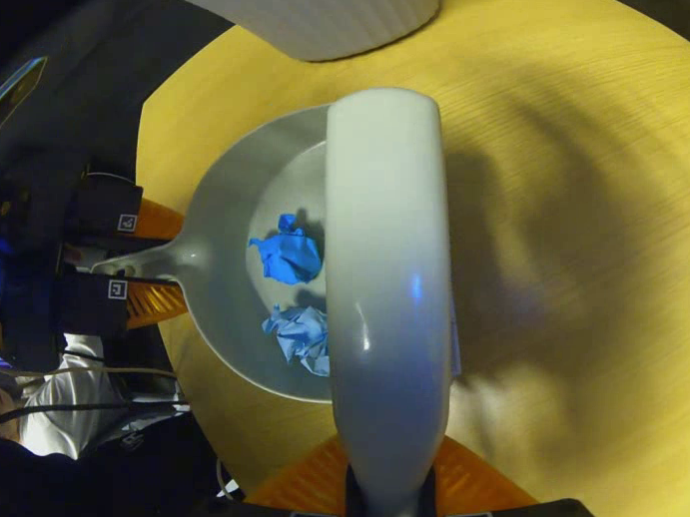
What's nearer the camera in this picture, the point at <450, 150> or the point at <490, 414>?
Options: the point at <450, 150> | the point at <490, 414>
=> the point at <490, 414>
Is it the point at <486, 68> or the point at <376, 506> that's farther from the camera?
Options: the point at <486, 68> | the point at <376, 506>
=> the point at <486, 68>
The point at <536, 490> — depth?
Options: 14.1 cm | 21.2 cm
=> 14.1 cm
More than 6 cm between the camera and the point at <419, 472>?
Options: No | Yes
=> Yes
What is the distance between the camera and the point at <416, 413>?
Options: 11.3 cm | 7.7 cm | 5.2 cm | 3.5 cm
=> 7.7 cm
